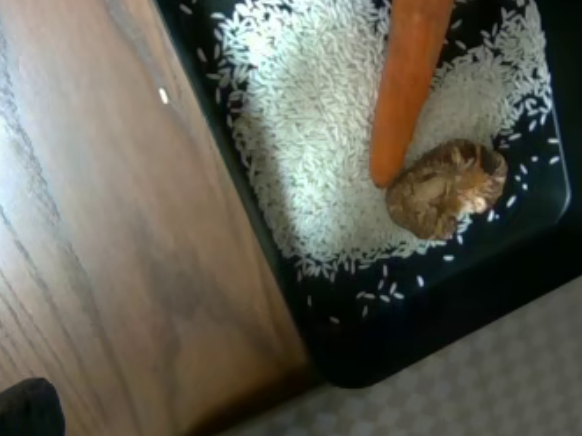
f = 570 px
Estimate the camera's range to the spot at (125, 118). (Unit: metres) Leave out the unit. 0.252
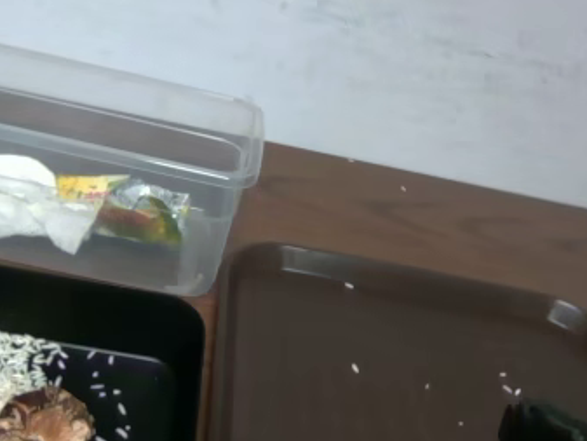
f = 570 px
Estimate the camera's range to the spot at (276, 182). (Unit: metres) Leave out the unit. 0.549
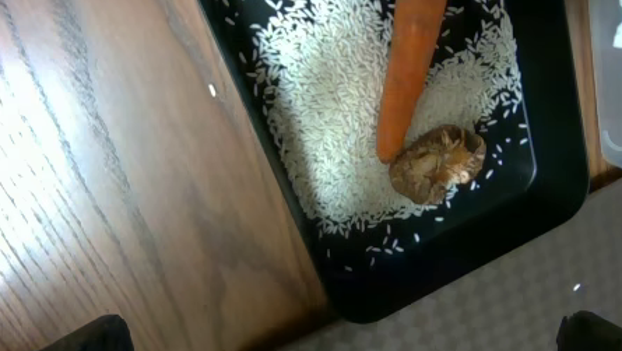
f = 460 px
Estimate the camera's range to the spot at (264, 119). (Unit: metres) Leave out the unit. 0.260
